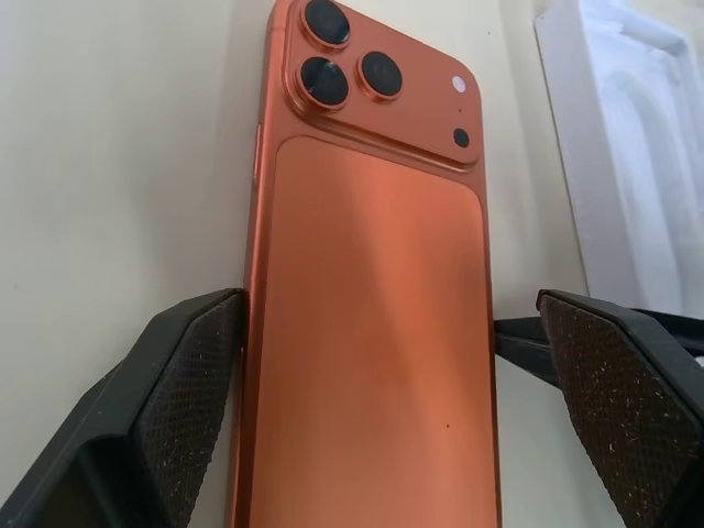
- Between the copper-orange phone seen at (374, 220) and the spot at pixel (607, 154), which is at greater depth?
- The spot at pixel (607, 154).
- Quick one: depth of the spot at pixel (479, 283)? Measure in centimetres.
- 12.7 cm.
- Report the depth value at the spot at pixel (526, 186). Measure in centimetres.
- 17.2 cm.
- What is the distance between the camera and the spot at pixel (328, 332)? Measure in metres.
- 0.099 m.
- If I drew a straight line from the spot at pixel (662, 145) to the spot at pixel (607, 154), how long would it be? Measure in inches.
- 2.7 in.
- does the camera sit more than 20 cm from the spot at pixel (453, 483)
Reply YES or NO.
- NO.
